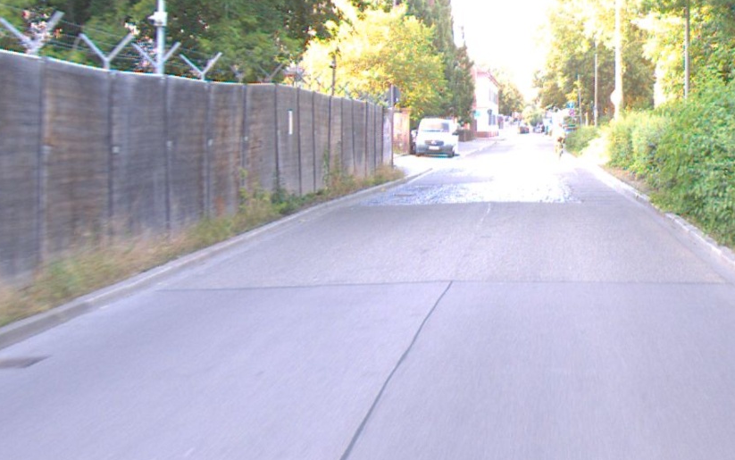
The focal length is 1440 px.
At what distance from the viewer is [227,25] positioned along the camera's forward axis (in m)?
23.5

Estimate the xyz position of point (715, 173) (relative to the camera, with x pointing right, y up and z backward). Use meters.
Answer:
(4.37, 0.66, -17.79)

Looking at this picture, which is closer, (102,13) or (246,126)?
(246,126)

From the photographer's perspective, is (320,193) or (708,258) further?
(320,193)

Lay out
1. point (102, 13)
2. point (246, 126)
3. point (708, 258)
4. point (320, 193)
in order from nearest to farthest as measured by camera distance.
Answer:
point (708, 258)
point (246, 126)
point (102, 13)
point (320, 193)

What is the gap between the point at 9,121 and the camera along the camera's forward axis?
13192 mm

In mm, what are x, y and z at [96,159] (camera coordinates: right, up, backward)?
(-2874, 738, -16016)

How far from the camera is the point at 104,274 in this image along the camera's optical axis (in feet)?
50.6

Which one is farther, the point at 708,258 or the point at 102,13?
the point at 102,13

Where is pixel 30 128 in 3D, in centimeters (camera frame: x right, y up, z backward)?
(-310, 92, -1392)

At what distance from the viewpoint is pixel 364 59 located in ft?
248

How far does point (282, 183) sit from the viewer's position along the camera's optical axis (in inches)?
1029

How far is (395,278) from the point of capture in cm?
1564

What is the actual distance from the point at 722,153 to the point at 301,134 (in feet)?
39.4

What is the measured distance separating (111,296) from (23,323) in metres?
1.91

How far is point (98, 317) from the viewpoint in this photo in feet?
44.7

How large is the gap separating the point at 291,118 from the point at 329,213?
2100mm

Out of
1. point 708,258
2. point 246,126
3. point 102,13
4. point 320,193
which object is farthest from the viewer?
point 320,193

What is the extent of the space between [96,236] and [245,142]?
8.16 meters

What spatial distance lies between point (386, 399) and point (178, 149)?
446 inches

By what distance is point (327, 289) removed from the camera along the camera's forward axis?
15.0 metres

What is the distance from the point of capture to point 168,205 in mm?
19000

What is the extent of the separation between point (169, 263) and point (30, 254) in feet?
12.2
